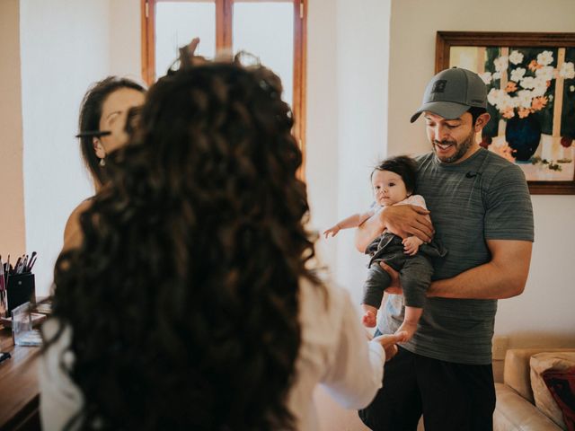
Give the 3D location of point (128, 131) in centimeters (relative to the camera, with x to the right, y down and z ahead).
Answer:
(-26, -13, 72)

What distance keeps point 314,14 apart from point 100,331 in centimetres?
351

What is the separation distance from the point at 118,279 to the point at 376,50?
2.33m

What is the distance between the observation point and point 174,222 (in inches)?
25.2

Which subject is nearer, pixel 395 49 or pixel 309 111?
pixel 395 49

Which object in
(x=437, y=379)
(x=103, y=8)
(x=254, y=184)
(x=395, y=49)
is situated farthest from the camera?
(x=103, y=8)

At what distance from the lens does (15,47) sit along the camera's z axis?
215cm

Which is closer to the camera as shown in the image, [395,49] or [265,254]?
[265,254]

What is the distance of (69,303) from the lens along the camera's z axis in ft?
2.18

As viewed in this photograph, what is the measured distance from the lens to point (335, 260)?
3791 millimetres

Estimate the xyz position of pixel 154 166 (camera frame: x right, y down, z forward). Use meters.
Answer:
(-0.19, -0.07, 0.65)

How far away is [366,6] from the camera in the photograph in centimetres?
280

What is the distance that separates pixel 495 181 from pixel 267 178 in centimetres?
114

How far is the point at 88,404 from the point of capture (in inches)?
26.2

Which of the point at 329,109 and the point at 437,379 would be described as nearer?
the point at 437,379

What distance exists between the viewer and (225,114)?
65 cm

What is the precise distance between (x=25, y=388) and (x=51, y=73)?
6.18 ft

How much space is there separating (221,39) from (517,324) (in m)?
3.01

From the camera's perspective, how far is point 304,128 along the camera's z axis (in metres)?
3.71

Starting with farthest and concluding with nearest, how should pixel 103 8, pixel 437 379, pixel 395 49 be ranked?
pixel 103 8, pixel 395 49, pixel 437 379

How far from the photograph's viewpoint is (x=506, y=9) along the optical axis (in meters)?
2.35

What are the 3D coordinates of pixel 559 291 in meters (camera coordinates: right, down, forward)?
(1.52, 0.43, 2.51)

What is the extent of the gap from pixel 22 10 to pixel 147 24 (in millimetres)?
1574
